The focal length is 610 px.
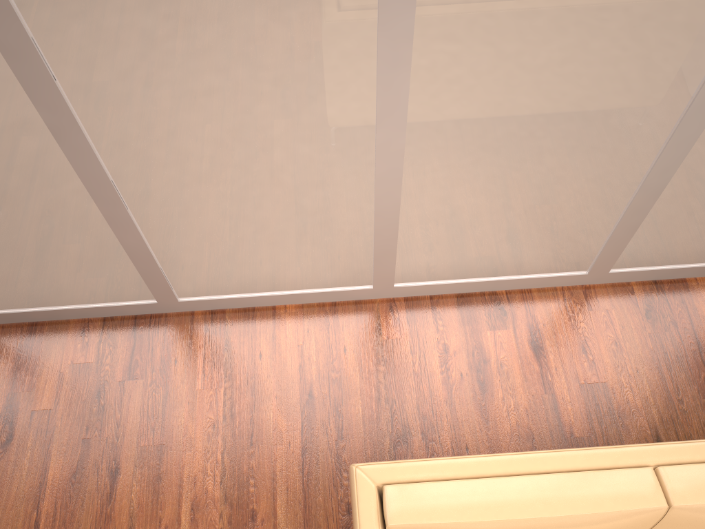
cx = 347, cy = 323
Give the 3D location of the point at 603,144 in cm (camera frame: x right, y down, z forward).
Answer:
(89, -62, 211)

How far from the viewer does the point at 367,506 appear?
1759mm

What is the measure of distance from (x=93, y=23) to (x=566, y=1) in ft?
4.09

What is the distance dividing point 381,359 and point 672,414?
1.31 m

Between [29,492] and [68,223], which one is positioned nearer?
[68,223]

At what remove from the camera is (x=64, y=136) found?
75.4 inches

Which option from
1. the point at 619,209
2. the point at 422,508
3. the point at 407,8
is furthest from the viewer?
the point at 619,209

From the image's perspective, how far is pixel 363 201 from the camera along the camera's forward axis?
2.30m

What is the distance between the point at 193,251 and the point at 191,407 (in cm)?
72

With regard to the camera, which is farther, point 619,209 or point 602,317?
point 602,317

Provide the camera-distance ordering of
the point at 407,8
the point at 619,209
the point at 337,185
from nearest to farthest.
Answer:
the point at 407,8, the point at 337,185, the point at 619,209

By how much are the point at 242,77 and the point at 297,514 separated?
169 centimetres

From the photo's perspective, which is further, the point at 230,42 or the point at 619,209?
the point at 619,209

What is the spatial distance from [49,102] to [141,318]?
1.34 m

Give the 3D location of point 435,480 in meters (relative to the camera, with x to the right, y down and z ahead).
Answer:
(0.26, 0.46, 1.79)

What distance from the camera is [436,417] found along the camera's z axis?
106 inches

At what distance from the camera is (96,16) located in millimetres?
1569

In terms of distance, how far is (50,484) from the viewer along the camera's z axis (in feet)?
8.57

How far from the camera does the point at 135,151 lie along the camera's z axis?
200 cm

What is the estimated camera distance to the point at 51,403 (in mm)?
2783

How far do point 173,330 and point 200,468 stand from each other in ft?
2.29

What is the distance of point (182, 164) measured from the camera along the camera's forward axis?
6.78ft

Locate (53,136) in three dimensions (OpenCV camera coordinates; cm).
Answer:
(-93, -59, 191)
